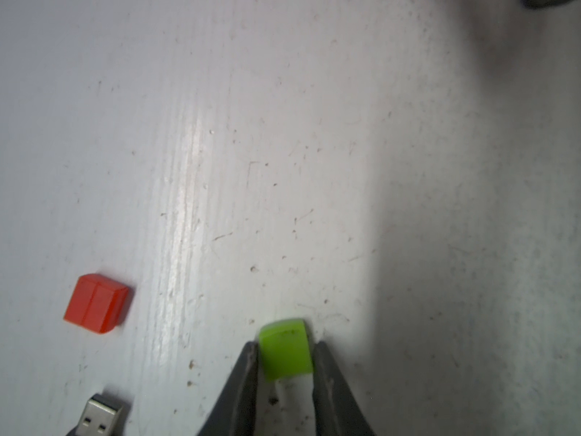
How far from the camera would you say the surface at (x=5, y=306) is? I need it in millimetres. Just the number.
97
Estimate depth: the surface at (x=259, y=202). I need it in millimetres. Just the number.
102
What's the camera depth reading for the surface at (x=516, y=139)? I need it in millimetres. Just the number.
106
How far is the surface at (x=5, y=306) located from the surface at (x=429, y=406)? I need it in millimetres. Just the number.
175
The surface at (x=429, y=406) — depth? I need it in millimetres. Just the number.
99
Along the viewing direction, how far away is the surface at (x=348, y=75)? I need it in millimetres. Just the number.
106
